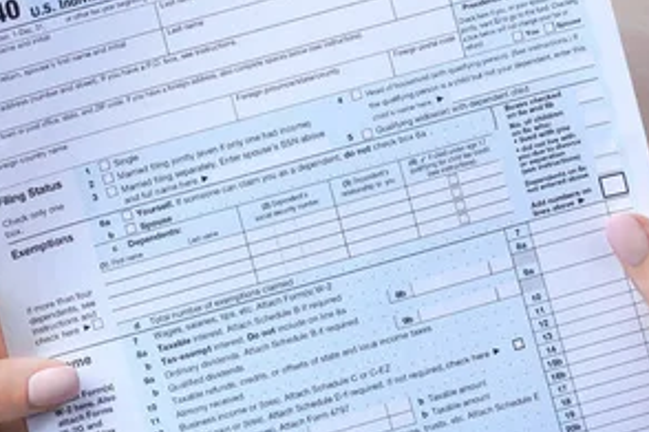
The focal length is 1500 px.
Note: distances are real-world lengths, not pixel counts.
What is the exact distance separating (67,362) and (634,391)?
26 centimetres

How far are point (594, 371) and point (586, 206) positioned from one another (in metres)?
0.08

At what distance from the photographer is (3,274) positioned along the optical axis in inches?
26.5

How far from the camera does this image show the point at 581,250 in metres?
0.69

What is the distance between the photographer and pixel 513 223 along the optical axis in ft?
2.25

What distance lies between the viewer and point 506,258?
0.68 metres

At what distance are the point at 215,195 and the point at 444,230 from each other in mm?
105

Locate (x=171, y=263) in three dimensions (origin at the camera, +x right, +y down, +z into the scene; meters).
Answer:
(-0.07, 0.02, 0.68)

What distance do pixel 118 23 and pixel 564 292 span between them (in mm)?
236

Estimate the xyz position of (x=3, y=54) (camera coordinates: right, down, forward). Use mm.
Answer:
(-144, -73, 669)

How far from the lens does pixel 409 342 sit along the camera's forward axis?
682 millimetres

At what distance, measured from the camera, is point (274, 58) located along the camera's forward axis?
0.68m

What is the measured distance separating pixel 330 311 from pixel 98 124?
5.3 inches

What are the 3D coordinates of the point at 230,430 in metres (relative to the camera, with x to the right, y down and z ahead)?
(-0.04, 0.10, 0.68)

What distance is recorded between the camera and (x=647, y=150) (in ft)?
2.25

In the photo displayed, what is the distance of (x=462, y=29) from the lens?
0.68 meters

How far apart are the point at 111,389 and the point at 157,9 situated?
172mm

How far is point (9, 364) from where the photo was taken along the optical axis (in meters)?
0.67
